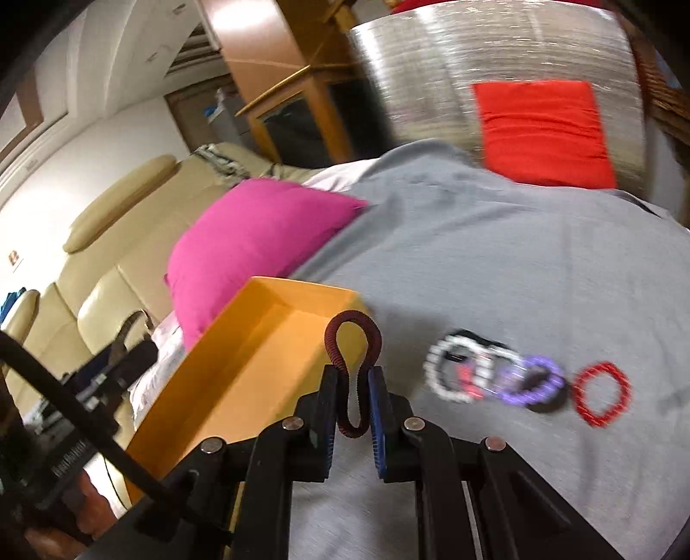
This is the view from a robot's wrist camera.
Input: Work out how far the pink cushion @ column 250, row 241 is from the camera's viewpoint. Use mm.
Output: approximately 414 mm
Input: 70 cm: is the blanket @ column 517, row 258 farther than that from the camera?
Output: no
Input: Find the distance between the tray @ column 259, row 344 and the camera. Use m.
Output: approximately 0.351 m
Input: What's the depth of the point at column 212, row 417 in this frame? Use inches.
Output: approximately 11.2 in
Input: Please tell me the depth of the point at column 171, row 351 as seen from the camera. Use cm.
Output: approximately 44.1 cm
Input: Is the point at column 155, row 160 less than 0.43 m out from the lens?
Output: no
